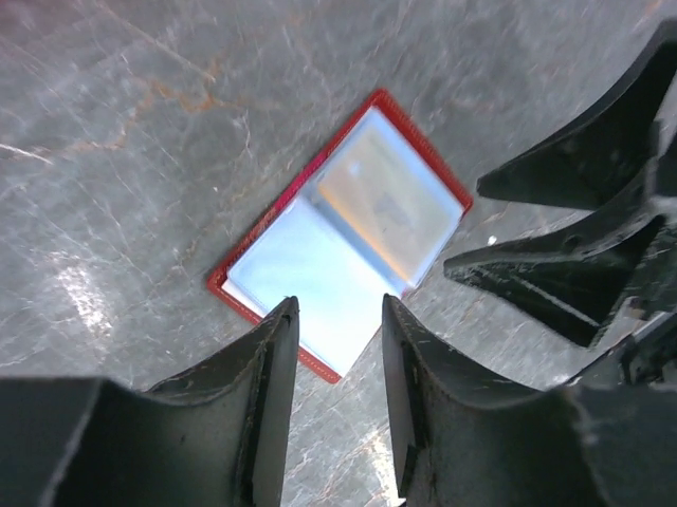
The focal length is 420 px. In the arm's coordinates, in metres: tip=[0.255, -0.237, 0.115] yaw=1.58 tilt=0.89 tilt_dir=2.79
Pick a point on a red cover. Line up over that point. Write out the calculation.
Red cover: at (379, 99)
Spot straight below the gripper: (275, 281)
Error right in the image: about 0.066 m
Error up in the image: about 0.109 m
Image right, in the arm's axes = (cos(yaw), sin(yaw)) = (cos(1.58), sin(1.58)) = (-0.009, 1.000)
Image up, in the arm's axes = (-sin(yaw), cos(yaw)) = (-1.000, -0.009)
Move = error right * image right + error up * image up = 0.066 * (-0.009, 1.000) + 0.109 * (-1.000, -0.009) = (-0.110, 0.065) m
Target = tip + move = (0.255, -0.237) + (-0.110, 0.065) = (0.145, -0.172) m
Length of the move = sqrt((-0.110)^2 + 0.065^2) = 0.128 m
Lined up before the move (within 0.02 m)? 0.128 >= 0.02, so no
